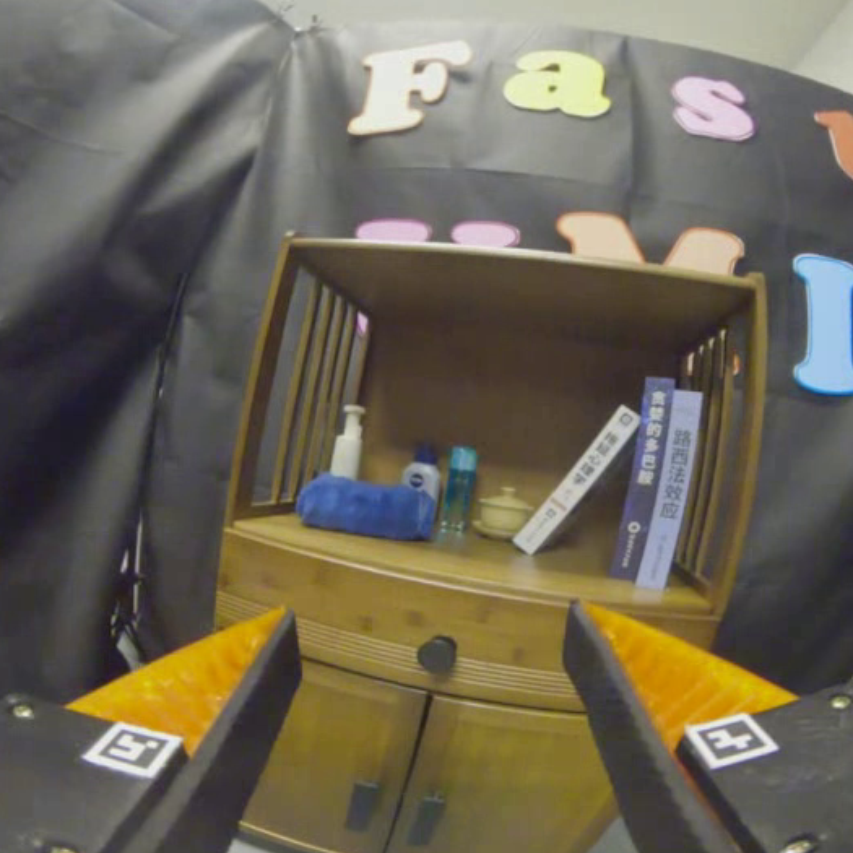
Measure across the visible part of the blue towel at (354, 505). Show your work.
Physical size ≈ 17.0 cm
Opposite edges: (298, 498), (433, 516)
Apparent size = sqrt((433 - 298)^2 + (516 - 498)^2) = 136 px
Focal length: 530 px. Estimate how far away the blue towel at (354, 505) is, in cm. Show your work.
Depth = focal length * physical size / apparent size = 530 * 17.0 / 136 = 66.2 cm
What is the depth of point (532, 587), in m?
0.51
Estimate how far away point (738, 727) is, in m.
0.07
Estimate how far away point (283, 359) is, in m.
0.91
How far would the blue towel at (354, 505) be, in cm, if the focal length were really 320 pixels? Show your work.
Depth = focal length * physical size / apparent size = 320 * 17.0 / 136 = 40.0 cm
